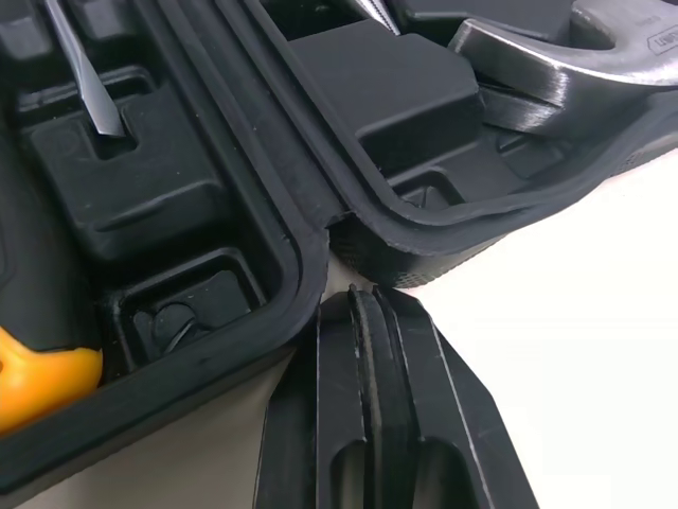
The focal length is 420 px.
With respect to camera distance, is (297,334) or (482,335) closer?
(297,334)

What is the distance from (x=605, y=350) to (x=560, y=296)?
0.054ft

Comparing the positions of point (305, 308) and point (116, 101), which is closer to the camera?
point (305, 308)

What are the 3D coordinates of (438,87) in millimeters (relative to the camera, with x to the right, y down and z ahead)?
(24, -43, 104)

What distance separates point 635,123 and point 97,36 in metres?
0.140

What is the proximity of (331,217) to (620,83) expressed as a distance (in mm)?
89

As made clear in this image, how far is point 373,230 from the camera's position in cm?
7.7

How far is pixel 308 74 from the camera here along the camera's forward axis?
0.093m

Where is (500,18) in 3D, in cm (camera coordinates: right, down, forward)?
(4.5, -6.7, 11.5)

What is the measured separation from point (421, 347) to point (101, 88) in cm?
9.7

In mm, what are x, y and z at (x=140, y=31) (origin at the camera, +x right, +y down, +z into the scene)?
(-51, -58, 105)

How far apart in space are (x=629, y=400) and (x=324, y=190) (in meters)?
0.087

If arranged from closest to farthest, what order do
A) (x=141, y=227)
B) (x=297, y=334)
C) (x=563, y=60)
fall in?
(x=297, y=334)
(x=141, y=227)
(x=563, y=60)

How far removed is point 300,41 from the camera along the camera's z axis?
0.346 ft

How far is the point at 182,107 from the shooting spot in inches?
3.77

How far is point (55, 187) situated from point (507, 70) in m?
0.113

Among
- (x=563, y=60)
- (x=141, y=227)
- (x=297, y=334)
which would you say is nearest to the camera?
(x=297, y=334)

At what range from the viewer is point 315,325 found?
7.6 centimetres

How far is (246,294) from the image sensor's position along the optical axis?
9.1cm

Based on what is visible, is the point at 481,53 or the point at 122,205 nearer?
the point at 122,205

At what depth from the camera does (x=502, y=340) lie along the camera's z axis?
102 mm

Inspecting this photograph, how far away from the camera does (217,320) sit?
88mm

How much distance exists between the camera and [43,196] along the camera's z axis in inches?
3.38
